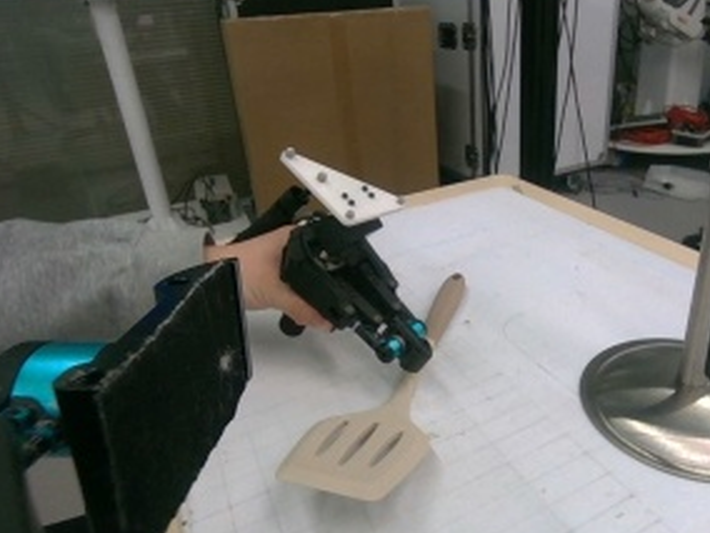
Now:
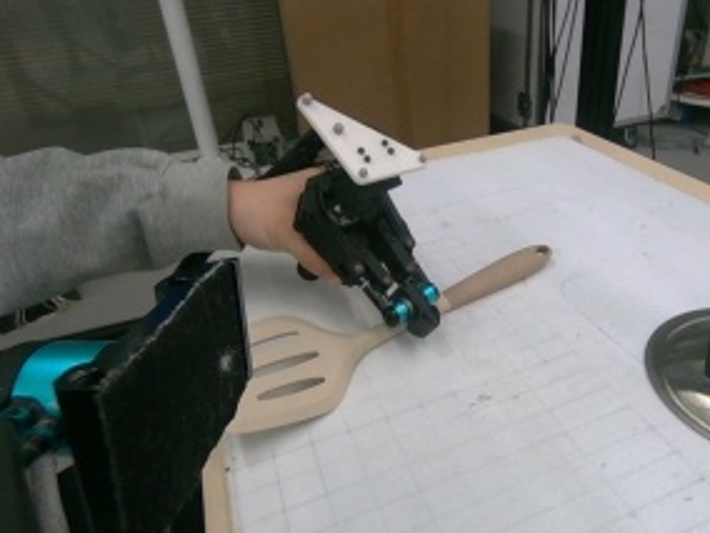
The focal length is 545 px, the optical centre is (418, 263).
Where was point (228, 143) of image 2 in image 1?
[180, 203]
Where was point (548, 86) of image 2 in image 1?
[491, 139]
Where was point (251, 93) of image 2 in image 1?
[203, 153]
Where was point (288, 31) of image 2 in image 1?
[239, 93]
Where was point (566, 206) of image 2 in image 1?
[506, 252]
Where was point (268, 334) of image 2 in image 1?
hidden
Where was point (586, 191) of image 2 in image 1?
[524, 237]
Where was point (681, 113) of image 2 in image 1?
[618, 159]
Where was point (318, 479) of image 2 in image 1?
[275, 525]
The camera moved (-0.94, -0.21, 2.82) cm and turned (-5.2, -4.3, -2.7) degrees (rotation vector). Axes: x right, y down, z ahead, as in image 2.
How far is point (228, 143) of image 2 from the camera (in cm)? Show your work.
Same point in image 1: (180, 203)
Lens distortion: small
Without the rotation = (180, 203) rotated by (5.2, 4.3, 2.7) degrees = (228, 145)
Parallax in y = 145 - 143 = 2 px, too small to triangulate
Estimated depth: about 254.1 cm
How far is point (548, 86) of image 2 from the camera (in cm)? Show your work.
Same point in image 1: (491, 139)
Lens distortion: small
Without the rotation = (491, 139) rotated by (5.2, 4.3, 2.7) degrees = (543, 88)
Parallax in x = 543 - 548 = -5 px, too small to triangulate
Estimated depth: about 155.1 cm
